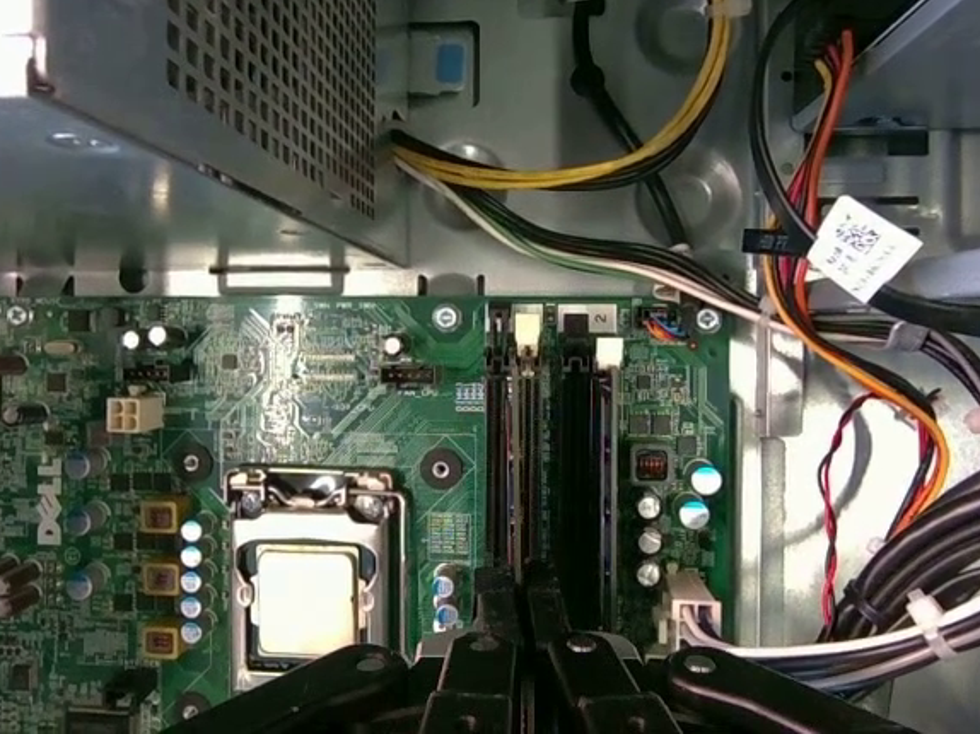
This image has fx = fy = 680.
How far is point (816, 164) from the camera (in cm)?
14.9
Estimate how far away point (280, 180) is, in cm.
10.7
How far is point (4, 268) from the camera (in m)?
0.21
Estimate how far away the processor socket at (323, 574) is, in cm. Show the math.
Actual size ~ 4.9 cm
Opposite edges: (232, 578), (404, 572)
Apparent size = sqrt((404 - 232)**2 + (578 - 572)**2) = 172 px
Depth = focal length * actual size / apparent size = 680 * 4.9 / 172 = 19.4 cm
